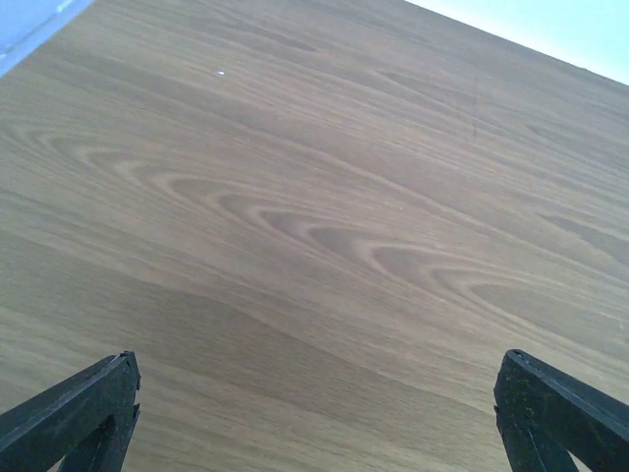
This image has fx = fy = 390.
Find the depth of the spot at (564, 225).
Close to 25.4 centimetres.

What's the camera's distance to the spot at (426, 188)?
It's roughly 24.5 centimetres from the lens.

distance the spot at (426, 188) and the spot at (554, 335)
Approximately 11.0 centimetres.

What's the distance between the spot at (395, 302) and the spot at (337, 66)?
I get 19.0 centimetres.

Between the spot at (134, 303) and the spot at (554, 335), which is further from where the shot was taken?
The spot at (554, 335) is further away.

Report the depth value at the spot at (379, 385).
About 17.4 centimetres from the camera.

